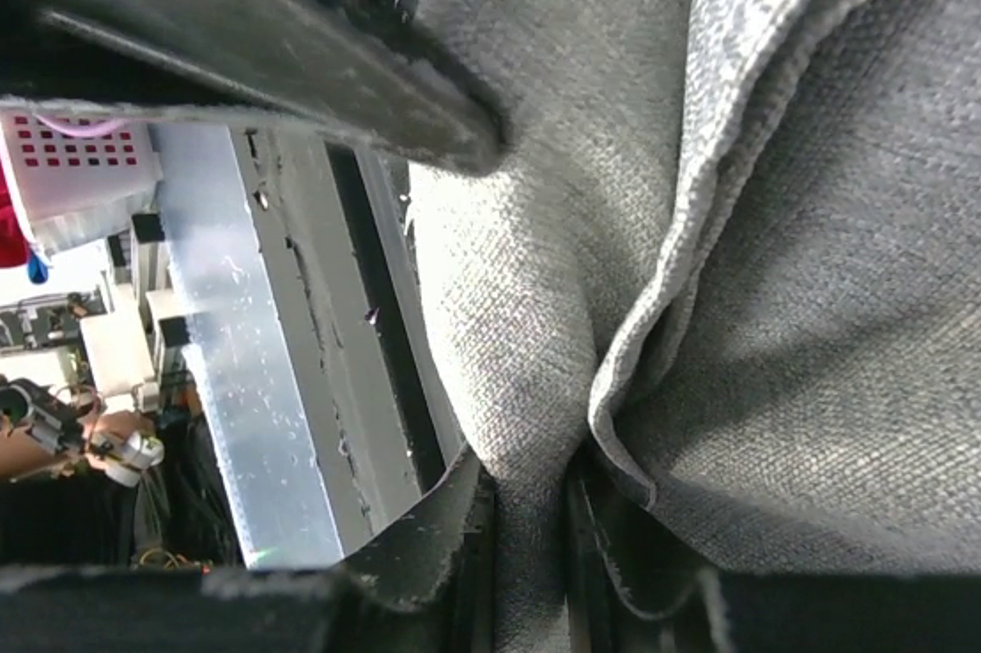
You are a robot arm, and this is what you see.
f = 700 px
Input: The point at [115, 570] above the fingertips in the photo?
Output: No
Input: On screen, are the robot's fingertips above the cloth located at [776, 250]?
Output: No
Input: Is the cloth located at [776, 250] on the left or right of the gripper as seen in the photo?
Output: Right
